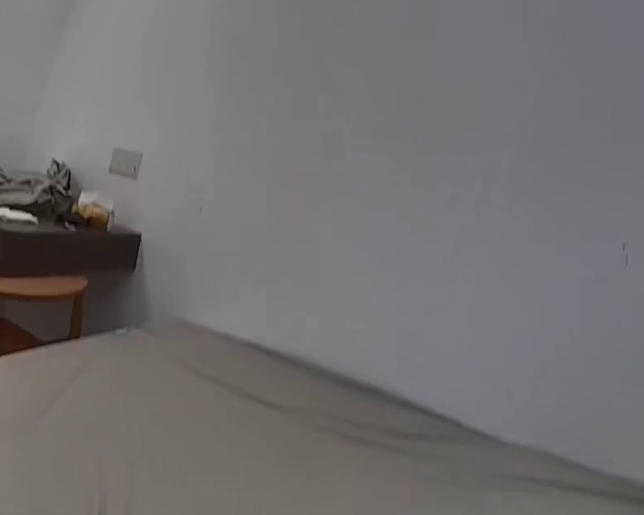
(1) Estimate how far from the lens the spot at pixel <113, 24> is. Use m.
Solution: About 1.856m from the camera.
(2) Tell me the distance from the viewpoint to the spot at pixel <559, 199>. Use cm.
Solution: The camera is 120.2cm from the spot at pixel <559, 199>.
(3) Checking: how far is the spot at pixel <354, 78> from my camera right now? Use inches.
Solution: Somewhere near 56.6in.
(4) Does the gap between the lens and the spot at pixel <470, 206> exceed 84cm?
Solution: Yes
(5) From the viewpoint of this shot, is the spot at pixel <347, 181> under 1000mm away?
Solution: No
